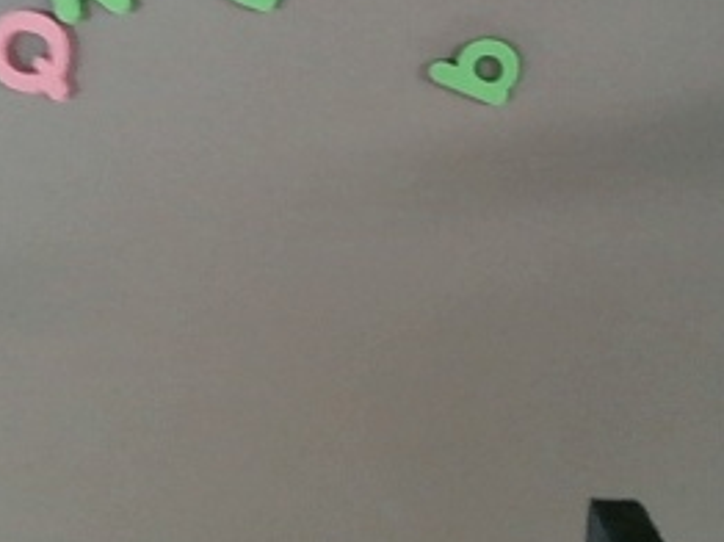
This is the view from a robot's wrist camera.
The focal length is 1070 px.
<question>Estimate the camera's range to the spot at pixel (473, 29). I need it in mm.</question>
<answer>420</answer>
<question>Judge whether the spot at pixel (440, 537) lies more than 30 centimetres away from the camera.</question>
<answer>Yes.</answer>
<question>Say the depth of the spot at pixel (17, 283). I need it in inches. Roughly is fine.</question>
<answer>18</answer>
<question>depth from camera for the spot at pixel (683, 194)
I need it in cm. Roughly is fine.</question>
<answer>45</answer>
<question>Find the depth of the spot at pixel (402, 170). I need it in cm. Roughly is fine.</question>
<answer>44</answer>
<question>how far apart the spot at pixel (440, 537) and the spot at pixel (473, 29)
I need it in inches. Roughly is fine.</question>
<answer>9</answer>
